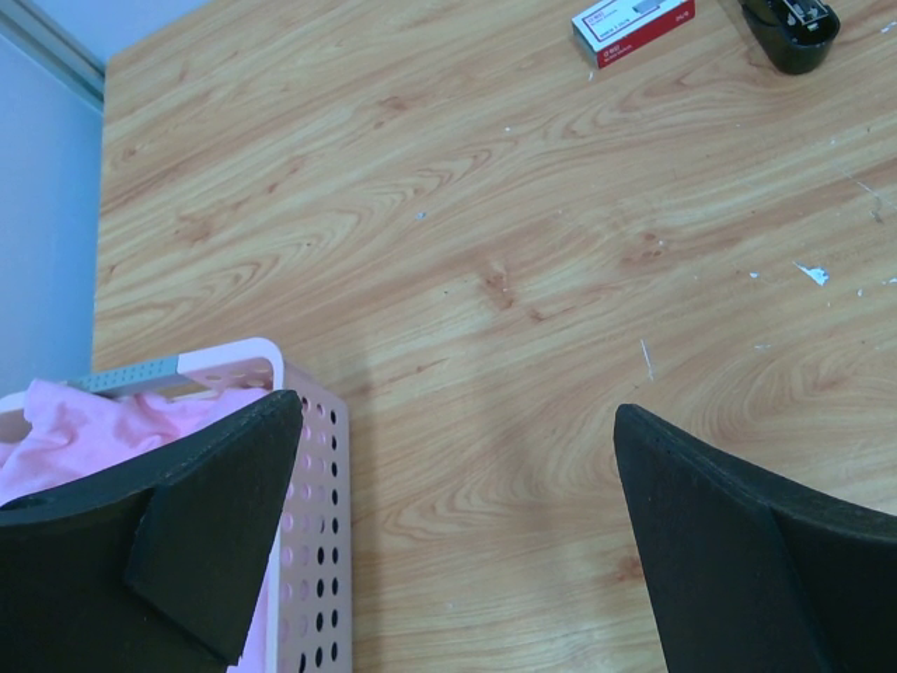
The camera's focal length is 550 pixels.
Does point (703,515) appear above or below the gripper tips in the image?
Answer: Point (703,515) appears below the gripper tips in the image.
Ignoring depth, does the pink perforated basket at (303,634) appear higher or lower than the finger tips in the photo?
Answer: The pink perforated basket at (303,634) is lower in the photo.
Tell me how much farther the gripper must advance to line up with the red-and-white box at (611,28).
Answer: Still 302 millimeters.
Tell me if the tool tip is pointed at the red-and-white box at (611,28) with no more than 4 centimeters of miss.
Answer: no
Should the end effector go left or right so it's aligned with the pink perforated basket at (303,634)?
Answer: Left, that's it.
